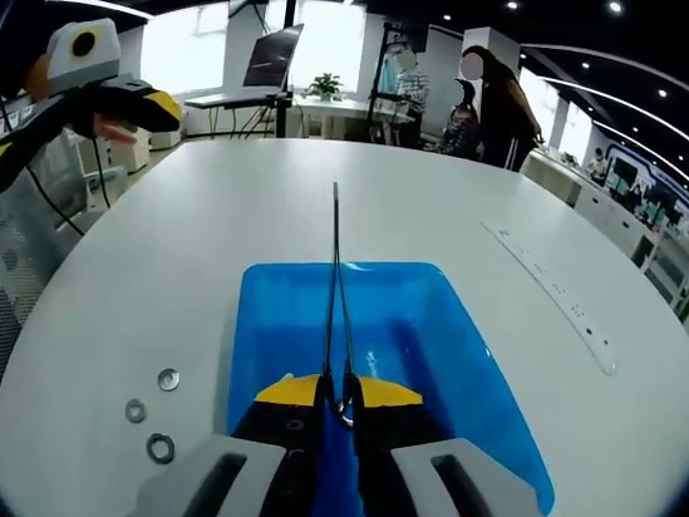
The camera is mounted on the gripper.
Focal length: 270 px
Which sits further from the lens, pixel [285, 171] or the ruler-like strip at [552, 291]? Pixel [285, 171]
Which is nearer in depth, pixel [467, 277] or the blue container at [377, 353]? The blue container at [377, 353]
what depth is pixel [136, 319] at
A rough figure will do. 6 inches
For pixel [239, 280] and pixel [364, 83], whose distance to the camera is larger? Pixel [364, 83]
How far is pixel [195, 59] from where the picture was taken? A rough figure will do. 111 inches
